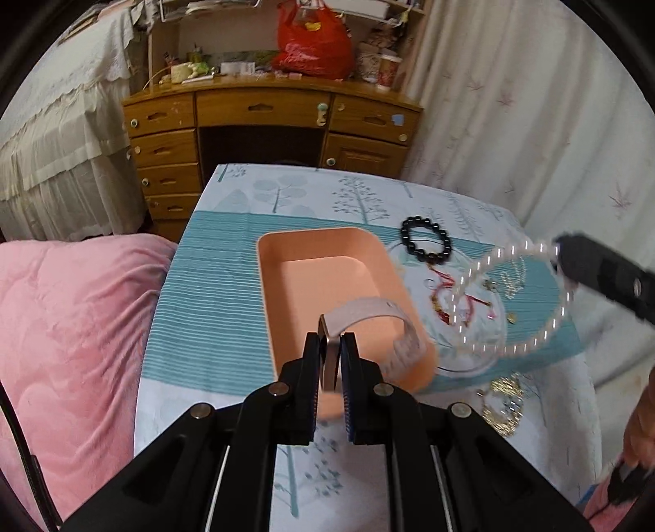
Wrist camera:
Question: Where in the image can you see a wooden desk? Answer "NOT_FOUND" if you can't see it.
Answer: <266, 110>

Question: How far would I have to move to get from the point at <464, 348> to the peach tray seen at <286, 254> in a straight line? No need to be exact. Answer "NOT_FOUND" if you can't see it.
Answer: roughly 23 centimeters

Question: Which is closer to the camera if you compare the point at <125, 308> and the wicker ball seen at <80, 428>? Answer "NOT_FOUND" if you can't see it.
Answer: NOT_FOUND

